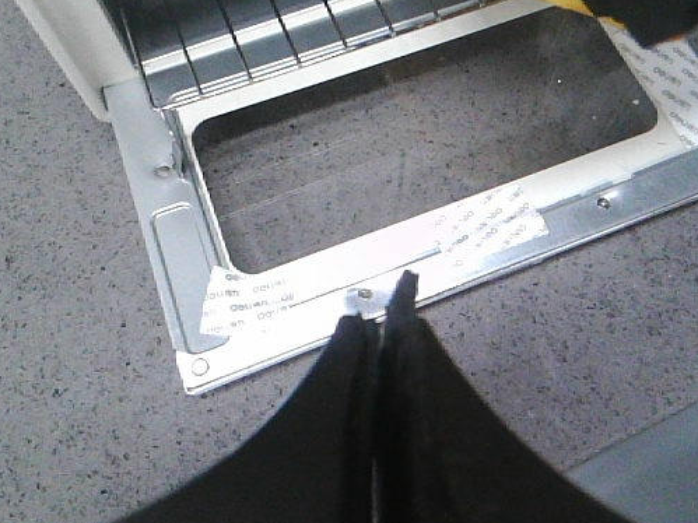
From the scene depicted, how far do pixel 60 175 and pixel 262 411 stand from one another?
0.568 feet

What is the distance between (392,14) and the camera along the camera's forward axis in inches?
13.94

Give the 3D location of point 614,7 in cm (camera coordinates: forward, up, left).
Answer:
(24.0, 9.2, -9.7)

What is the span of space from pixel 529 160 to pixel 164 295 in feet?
0.649

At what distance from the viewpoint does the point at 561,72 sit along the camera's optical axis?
1.254ft

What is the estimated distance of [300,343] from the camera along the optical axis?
11.66 inches

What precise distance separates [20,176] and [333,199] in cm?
17.0

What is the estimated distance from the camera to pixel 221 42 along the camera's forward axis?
0.352 metres

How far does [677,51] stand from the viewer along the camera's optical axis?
1.090 feet

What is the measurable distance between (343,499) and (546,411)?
26.1cm

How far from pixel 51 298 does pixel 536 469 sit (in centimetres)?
32.2

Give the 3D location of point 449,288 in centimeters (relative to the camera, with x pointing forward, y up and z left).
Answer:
(30.1, -1.2, -4.4)

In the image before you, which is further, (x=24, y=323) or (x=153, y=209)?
(x=24, y=323)

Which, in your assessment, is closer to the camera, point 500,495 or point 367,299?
point 500,495

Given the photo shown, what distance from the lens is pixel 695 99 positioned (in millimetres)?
323

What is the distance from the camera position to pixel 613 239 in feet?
1.116

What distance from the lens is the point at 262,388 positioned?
1.066ft

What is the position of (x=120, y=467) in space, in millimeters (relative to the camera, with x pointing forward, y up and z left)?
(317, -90, 99)

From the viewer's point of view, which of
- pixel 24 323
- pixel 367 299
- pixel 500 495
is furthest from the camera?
pixel 24 323

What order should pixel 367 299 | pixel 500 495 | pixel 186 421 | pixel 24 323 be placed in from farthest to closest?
pixel 24 323 → pixel 186 421 → pixel 367 299 → pixel 500 495

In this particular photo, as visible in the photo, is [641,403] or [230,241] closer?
[641,403]

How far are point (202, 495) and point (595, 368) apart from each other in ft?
0.920

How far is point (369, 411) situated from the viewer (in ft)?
0.357
